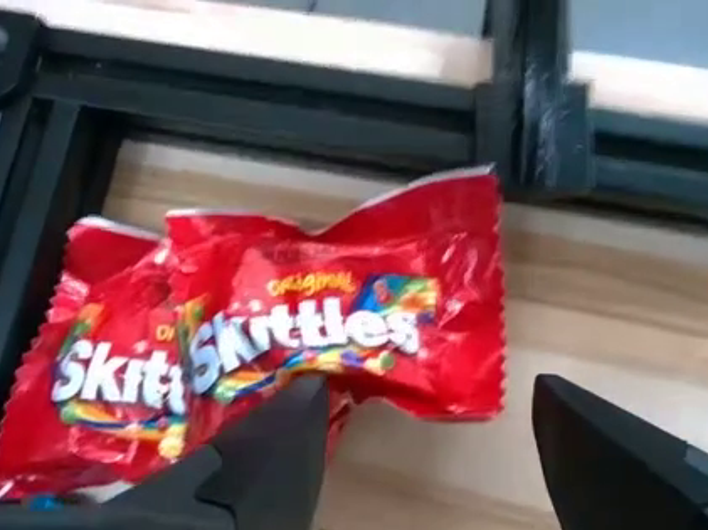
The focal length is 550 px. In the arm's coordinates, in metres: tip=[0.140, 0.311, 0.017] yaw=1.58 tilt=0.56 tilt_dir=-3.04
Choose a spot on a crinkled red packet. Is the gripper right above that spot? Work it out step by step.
Crinkled red packet: pixel (359, 302)
Where the gripper would land: (437, 402)
Gap right in the image ≈ -0.016 m
Gap up in the image ≈ 0.021 m
Image right, in the arm's axes = (cos(yaw), sin(yaw)) = (cos(1.58), sin(1.58)) = (-0.009, 1.000)
Image up, in the arm's axes = (-sin(yaw), cos(yaw)) = (-1.000, -0.009)
Move = gap right × image right + gap up × image up = -0.016 × (-0.009, 1.000) + 0.021 × (-1.000, -0.009) = (-0.021, -0.016) m
Goal = tip + move = (0.140, 0.311) + (-0.021, -0.016) = (0.119, 0.295) m
Distance to move = √((-0.021)² + (-0.016)²) = 0.026 m
Lined up (within 0.02 m)? 0.026 ≥ 0.02, so no
